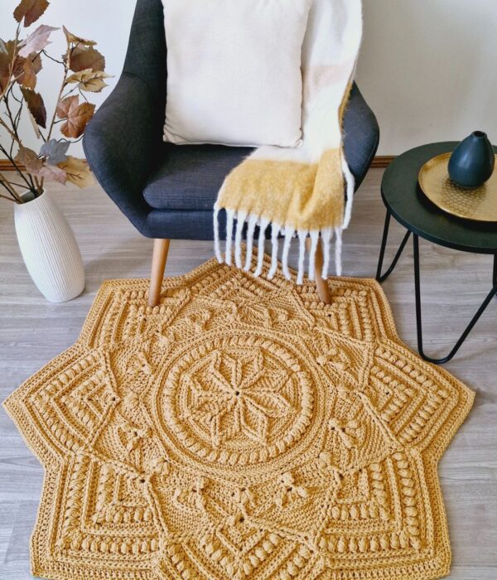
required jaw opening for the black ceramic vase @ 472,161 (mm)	107
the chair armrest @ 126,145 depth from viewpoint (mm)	1854
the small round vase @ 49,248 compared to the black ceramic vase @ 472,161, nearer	black ceramic vase
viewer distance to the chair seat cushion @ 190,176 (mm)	1922
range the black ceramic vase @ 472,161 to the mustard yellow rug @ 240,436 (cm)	90.4
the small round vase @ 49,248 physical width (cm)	15.8
